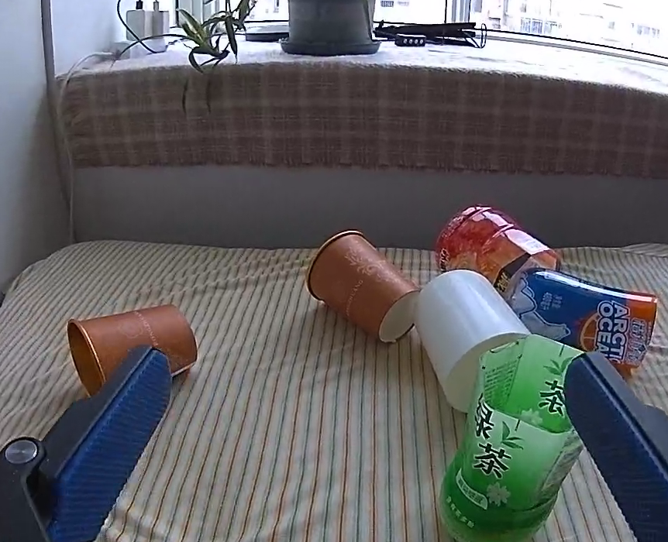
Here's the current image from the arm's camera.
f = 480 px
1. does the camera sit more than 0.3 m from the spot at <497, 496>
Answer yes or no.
No.
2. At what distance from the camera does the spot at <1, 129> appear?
0.460 m.
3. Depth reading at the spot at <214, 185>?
0.603 m.
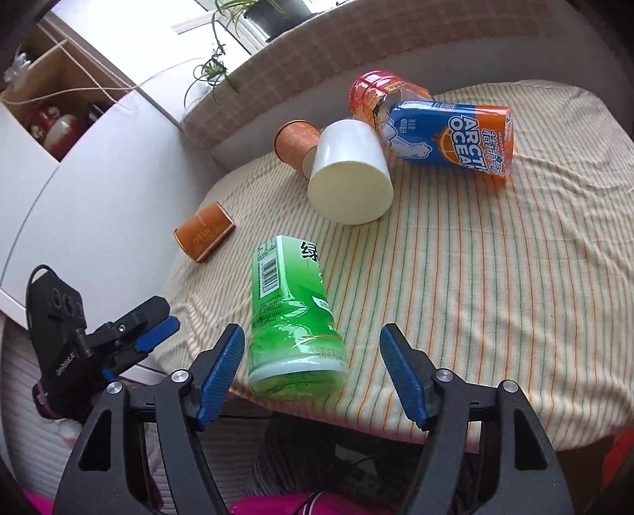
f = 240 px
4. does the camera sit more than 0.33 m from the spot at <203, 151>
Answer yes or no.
Yes.
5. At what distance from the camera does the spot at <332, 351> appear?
0.135 m.
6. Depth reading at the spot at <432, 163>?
0.197 m.
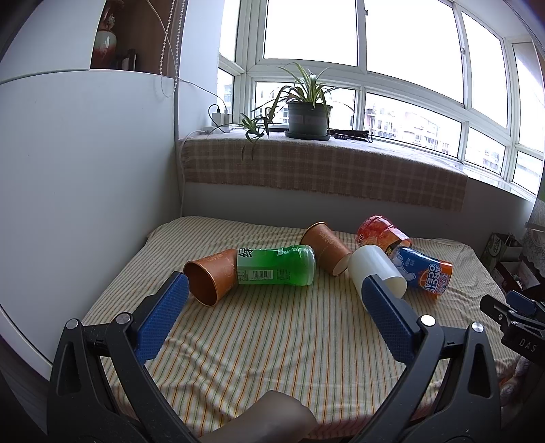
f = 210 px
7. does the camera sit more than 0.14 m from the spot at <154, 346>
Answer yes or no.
No.
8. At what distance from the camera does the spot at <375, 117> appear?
1.104 m.
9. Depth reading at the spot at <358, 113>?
1.100 m.
